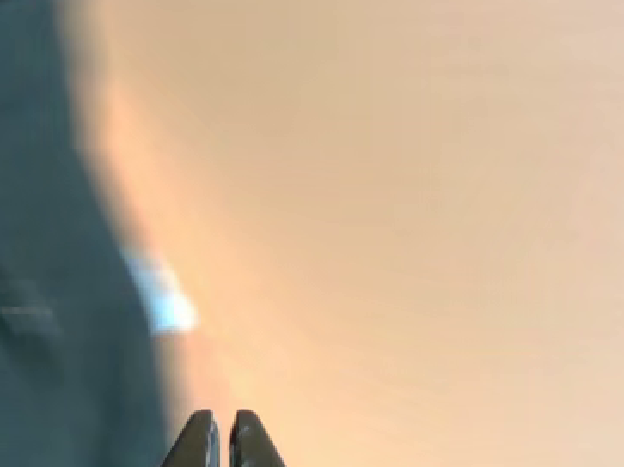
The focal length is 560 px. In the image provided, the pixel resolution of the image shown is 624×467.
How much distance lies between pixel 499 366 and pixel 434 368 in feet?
0.163

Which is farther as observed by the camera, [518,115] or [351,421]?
[351,421]

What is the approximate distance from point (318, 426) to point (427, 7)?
0.403m

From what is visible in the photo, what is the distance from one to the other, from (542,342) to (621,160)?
0.494ft

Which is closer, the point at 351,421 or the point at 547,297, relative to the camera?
the point at 547,297

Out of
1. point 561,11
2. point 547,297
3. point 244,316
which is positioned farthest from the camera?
point 244,316

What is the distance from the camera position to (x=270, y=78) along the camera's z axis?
36.2 centimetres

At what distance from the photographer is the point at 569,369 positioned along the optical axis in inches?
17.36

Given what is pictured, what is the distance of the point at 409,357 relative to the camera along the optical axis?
0.476m

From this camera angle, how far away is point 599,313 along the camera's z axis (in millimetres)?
406

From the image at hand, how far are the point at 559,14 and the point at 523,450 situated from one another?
36.3 cm

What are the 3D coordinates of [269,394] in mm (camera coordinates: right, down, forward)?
(-44, 160, 552)

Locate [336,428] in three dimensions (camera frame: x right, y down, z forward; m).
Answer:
(0.022, 0.192, 0.554)

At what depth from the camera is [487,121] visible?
348mm

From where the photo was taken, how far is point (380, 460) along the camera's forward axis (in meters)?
0.565

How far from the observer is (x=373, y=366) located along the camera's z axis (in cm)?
49.2

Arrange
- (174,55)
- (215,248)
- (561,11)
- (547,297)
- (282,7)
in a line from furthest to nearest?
(215,248) → (547,297) → (174,55) → (282,7) → (561,11)

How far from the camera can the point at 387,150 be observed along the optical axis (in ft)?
1.223

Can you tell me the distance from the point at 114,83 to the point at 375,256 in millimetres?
230

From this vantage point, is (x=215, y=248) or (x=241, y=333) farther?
(x=241, y=333)

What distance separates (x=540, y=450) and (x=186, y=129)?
1.302ft

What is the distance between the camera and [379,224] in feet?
1.336

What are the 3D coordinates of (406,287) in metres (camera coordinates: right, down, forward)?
(0.069, 0.041, 0.434)
